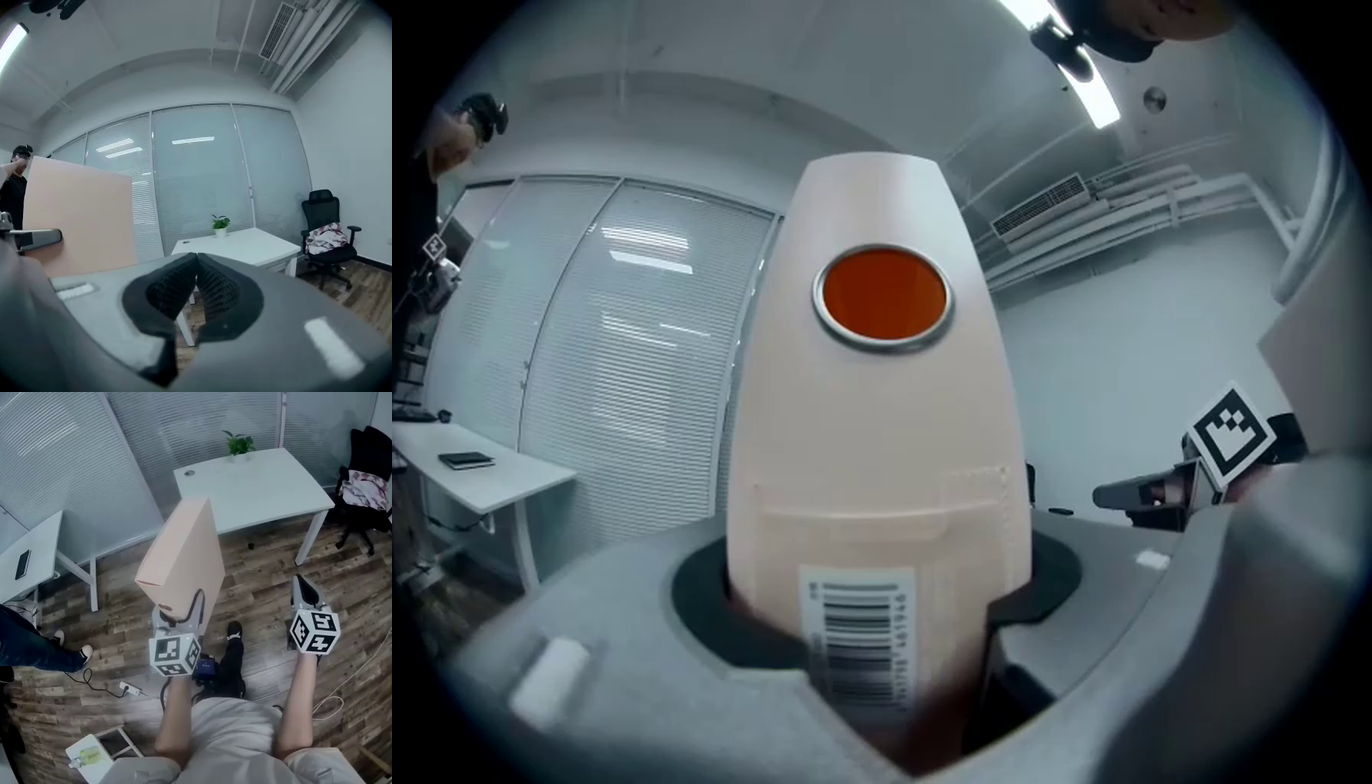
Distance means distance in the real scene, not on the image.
How far is the spot at pixel (711, 219) from the spot at pixel (819, 468)? around 168.2 cm
Find the depth of the spot at pixel (1088, 353). around 178.3 cm
Which is closer to the camera if you compare the spot at pixel (1061, 458) and the spot at pixel (676, 478)? the spot at pixel (676, 478)
Tell me the distance from the viewpoint to the spot at pixel (1046, 329). around 212.4 cm
How far does the camera sit from the spot at pixel (711, 219)? around 99.1 cm
